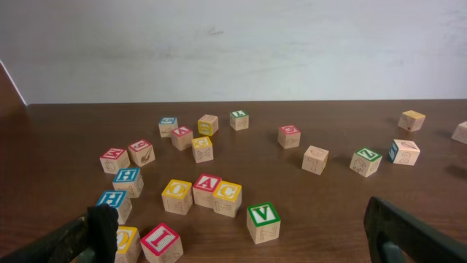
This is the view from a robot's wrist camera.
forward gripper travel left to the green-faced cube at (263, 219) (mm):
124
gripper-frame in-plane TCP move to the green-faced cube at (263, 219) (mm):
34 right and 132 down
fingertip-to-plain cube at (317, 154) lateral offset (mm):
129 right
